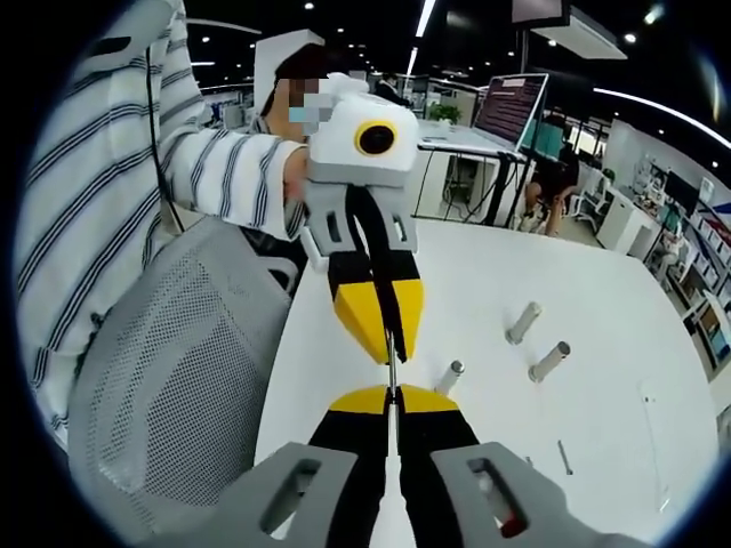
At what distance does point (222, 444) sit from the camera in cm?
16.7

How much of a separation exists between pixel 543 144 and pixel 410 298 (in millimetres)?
1814

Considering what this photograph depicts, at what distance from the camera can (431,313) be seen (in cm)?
32.0

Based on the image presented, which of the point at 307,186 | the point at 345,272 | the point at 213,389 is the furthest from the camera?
the point at 213,389

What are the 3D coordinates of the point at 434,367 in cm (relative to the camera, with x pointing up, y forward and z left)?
(-10.0, 25.9, -6.1)

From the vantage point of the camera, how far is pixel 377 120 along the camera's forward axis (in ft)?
0.41

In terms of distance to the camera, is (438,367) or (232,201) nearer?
(232,201)

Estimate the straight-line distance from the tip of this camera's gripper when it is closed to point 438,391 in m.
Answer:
0.13

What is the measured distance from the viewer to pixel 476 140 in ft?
1.74

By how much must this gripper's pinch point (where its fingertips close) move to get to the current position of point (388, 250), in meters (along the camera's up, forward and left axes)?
(0.080, 0.027, -0.001)

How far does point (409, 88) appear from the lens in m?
3.46

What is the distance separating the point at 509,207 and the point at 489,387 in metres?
1.97

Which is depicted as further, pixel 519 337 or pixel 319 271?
pixel 519 337

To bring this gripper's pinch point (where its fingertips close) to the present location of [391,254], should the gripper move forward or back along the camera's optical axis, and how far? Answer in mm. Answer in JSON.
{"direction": "forward", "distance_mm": 26}

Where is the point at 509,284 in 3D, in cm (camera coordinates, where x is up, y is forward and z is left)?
(-0.9, 37.4, -22.1)

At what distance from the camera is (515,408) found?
217mm

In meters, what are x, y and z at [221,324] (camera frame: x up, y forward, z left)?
(-0.049, 0.220, 0.175)

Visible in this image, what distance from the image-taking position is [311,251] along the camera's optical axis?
14.1 cm

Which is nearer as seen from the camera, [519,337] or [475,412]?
[475,412]

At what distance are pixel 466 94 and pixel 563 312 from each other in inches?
197.95

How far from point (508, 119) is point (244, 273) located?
0.69 meters

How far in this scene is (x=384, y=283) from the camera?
0.486 feet

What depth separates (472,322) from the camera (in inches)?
12.23

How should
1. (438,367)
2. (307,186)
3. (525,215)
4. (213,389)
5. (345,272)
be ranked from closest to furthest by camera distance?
(345,272)
(307,186)
(213,389)
(438,367)
(525,215)

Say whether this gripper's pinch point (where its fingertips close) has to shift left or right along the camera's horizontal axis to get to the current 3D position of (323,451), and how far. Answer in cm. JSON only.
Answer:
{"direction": "left", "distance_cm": 1.9}

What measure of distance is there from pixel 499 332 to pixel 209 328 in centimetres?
35.6

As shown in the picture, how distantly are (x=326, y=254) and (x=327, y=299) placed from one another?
199 millimetres
